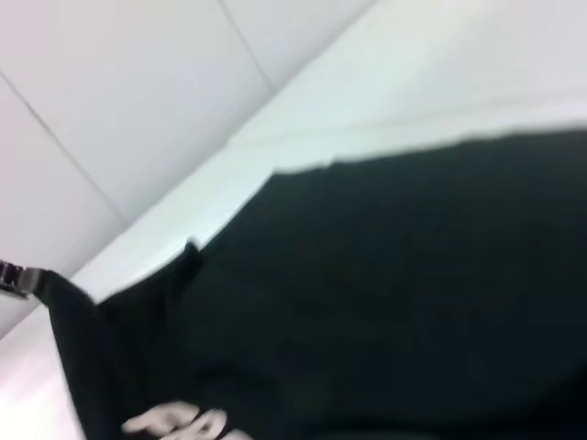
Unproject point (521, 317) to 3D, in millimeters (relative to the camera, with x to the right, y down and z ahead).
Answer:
(133, 57, 334)

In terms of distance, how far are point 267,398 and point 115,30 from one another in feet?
2.491

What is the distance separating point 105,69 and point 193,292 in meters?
0.536

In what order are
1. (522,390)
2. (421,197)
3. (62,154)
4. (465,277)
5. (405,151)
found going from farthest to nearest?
(62,154) → (405,151) → (421,197) → (465,277) → (522,390)

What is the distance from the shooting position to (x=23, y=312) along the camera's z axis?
88.6cm

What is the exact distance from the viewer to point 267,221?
62.9 cm

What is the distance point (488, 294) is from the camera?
14.26 inches

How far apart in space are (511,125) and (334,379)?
29.3 cm

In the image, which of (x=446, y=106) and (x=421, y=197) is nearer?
(x=421, y=197)

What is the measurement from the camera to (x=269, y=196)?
685 millimetres

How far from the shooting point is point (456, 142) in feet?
1.770

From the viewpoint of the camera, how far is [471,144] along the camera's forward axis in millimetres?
517

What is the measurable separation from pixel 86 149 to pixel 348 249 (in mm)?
616

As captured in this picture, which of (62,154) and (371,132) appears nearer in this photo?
(371,132)

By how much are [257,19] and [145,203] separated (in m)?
0.425

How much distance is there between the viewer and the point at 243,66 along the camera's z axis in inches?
43.08

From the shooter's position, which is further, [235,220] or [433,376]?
[235,220]

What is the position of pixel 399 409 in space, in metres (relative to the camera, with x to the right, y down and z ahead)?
(0.060, 0.112, 0.333)

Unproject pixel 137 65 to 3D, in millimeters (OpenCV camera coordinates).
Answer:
(-280, -271, 971)

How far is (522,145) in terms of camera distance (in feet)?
1.541

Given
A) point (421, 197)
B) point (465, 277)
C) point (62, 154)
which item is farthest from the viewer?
point (62, 154)

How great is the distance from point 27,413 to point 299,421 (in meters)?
0.354

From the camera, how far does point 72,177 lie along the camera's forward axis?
3.041ft
